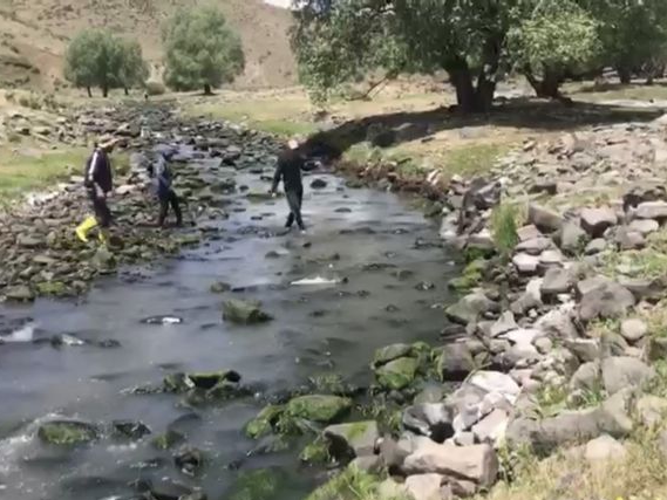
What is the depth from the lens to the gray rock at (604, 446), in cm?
816.4
